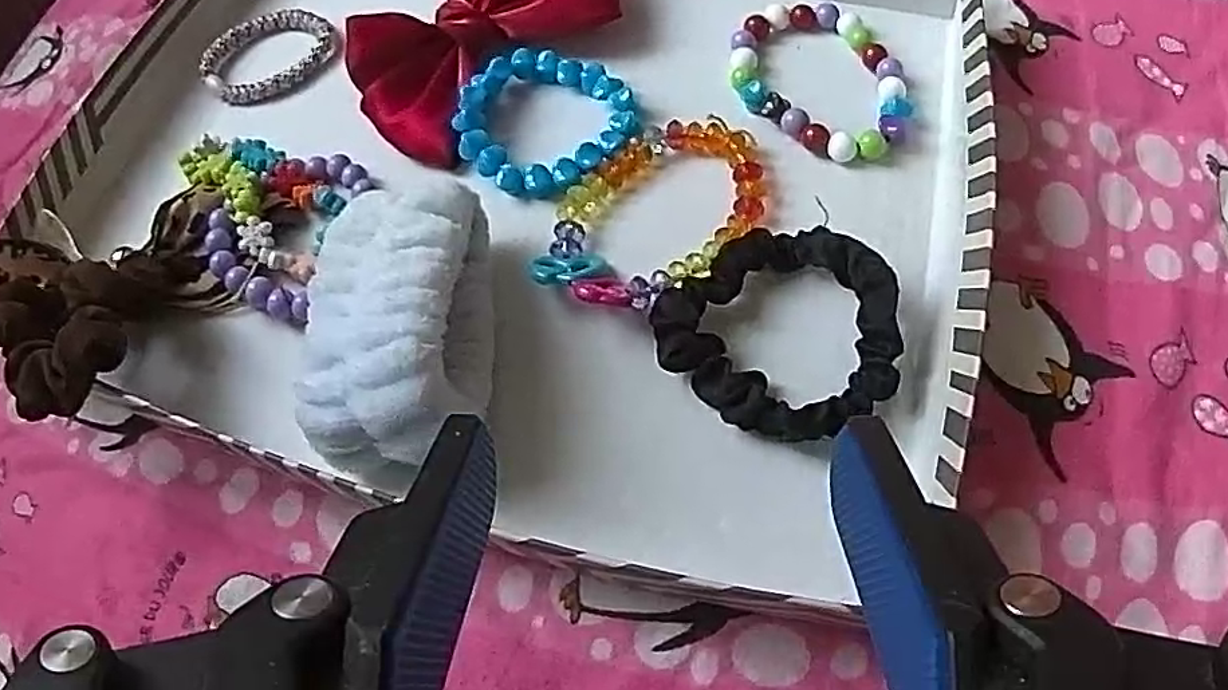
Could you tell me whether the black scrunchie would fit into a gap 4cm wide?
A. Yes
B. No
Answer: B. No
